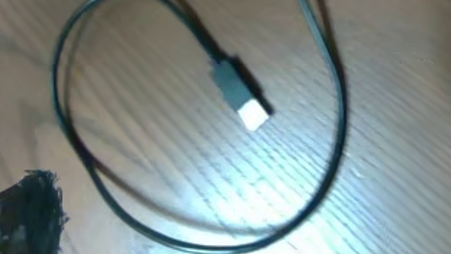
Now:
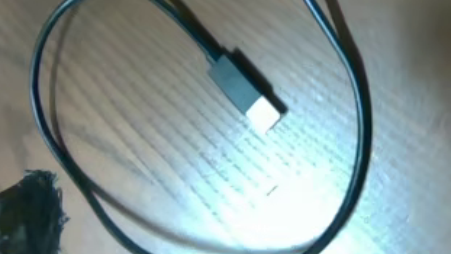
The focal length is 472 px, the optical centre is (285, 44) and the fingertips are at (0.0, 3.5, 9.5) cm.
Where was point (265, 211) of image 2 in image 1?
[250, 198]
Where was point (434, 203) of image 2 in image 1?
[396, 194]
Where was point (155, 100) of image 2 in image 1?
[159, 100]
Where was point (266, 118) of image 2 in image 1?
[256, 118]
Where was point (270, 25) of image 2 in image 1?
[264, 39]
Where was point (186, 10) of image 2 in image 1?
[195, 17]
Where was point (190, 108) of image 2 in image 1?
[190, 107]
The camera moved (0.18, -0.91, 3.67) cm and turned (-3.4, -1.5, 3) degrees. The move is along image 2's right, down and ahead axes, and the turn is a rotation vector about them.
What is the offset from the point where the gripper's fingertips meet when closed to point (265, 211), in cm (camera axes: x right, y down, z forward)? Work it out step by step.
Match in image 1: (250, 198)
Lens distortion: small
Corrected for the turn = (250, 198) rotated by (3.4, 1.5, -3) degrees = (270, 169)
Disparity in y = 169 - 211 = -42 px
Pixels from centre = 169 - 44 = 125 px
Depth = (focal length × move down - pixels from centre × move ahead) / disparity = (472 × (-0.91) - 125 × 3.67) / (-42) = (-429.52 - 458.75) / (-42) = -888.27 / (-42) = 21.1 cm
Right of the camera = (x - centre x) × depth / focal length = (265 - 285) × 21.1 / 472 = -0.9 cm
Down from the camera = (y - centre y) × depth / focal length = (211 - 44) × 21.1 / 472 = 7.5 cm
From the fingertips = (right, down, depth) - fingertips = (-0.9, 7.5, 21.1) - (0.0, 3.5, 9.5) = (-0.9, 4.0, 11.6) cm
Is that point where the fingertips would close? no
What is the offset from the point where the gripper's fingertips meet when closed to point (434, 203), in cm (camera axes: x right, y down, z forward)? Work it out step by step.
Match in image 1: (396, 194)
Lens distortion: small
Corrected for the turn = (396, 194) rotated by (3.4, 1.5, -3) degrees = (414, 158)
Disparity in y = 158 - 203 = -45 px
Pixels from centre = 158 - 44 = 114 px
Depth = (focal length × move down - pixels from centre × move ahead) / disparity = (472 × (-0.91) - 114 × 3.67) / (-45) = (-429.52 - 418.38) / (-45) = -847.9 / (-45) = 18.8 cm
Right of the camera = (x - centre x) × depth / focal length = (434 - 285) × 18.8 / 472 = 5.9 cm
Down from the camera = (y - centre y) × depth / focal length = (203 - 44) × 18.8 / 472 = 6.3 cm
From the fingertips = (right, down, depth) - fingertips = (5.9, 6.3, 18.8) - (0.0, 3.5, 9.5) = (5.9, 2.8, 9.3) cm
Is that point where the fingertips would close? no
